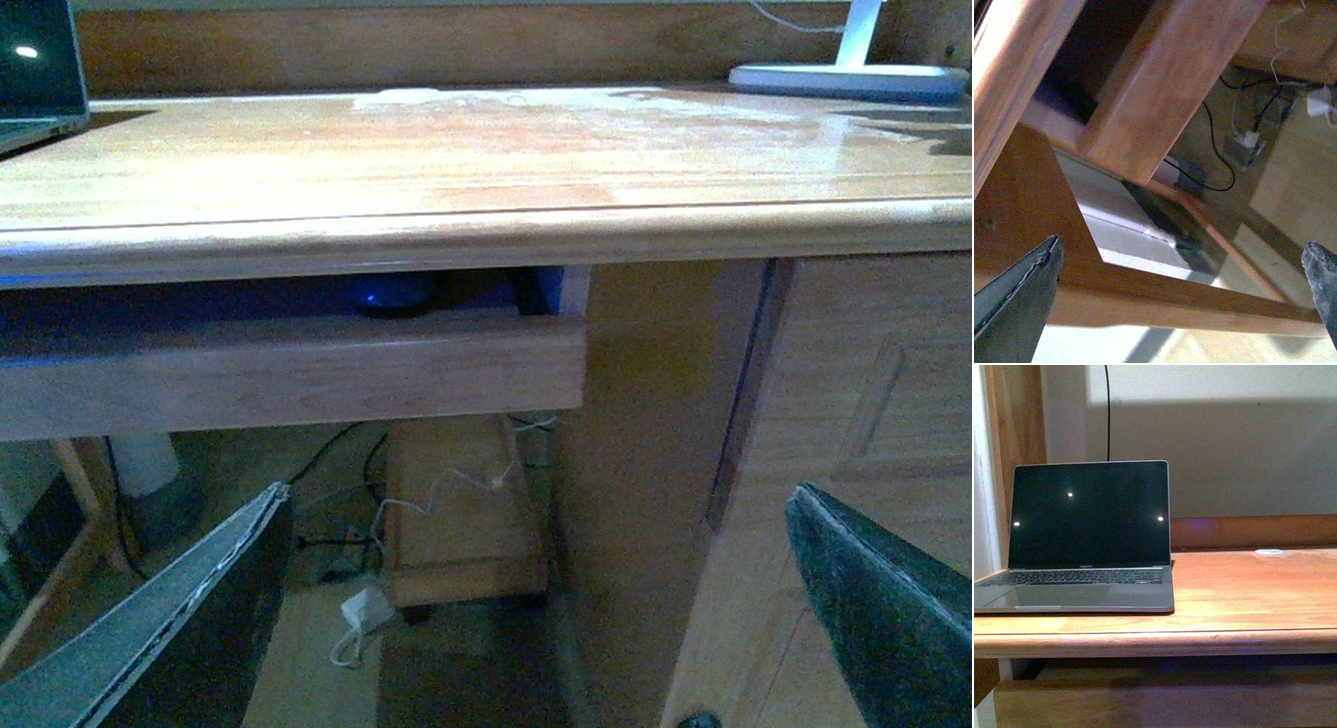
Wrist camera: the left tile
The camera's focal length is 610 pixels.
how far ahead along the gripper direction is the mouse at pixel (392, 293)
Approximately 0.195 m
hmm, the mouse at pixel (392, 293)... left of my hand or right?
Left
